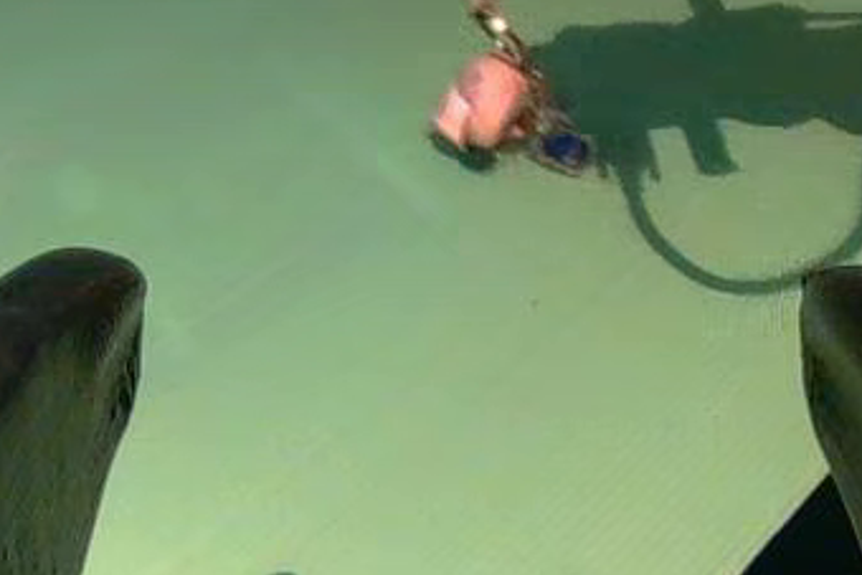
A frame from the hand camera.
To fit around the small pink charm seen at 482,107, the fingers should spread 0.03 m.
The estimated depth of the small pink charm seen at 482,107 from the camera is 0.37 m.
